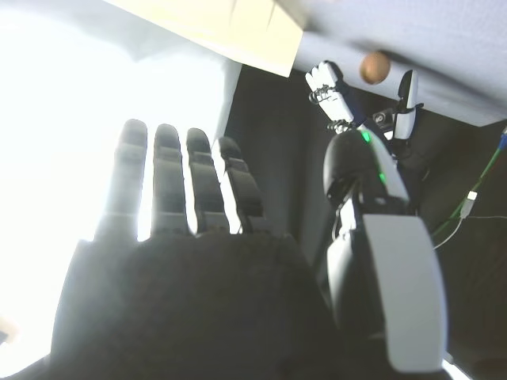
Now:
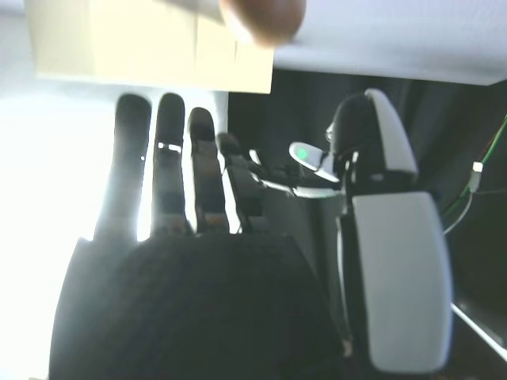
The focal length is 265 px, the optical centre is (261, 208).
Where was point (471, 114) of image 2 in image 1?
[459, 150]
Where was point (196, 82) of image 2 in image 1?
[226, 38]
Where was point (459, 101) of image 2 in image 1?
[451, 136]
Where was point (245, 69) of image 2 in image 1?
[273, 44]
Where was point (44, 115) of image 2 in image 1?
[52, 39]
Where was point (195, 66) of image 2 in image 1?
[229, 23]
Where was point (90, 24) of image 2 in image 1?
out of view
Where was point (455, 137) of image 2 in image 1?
[441, 168]
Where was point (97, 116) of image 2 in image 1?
[106, 59]
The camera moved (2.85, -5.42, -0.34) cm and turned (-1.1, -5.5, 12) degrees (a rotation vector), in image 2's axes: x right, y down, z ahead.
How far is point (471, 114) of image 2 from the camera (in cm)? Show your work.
In image 1: (459, 150)
Lens distortion: too large to triangulate
Depth ≈ 74.1 cm
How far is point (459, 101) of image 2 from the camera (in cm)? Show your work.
In image 1: (451, 136)
Lens distortion: too large to triangulate
Depth ≈ 74.7 cm
